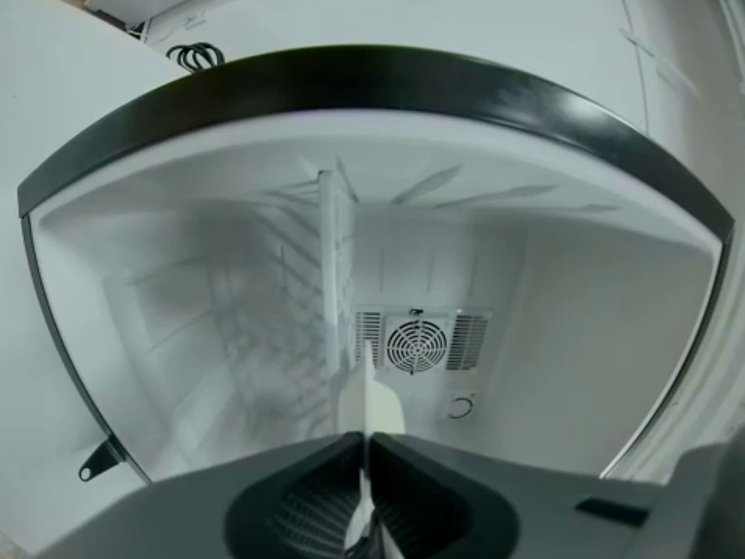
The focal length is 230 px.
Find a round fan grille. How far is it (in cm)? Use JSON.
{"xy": [419, 344], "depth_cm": 30.2}
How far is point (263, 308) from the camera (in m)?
0.29
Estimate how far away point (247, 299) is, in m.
0.29
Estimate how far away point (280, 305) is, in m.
0.29
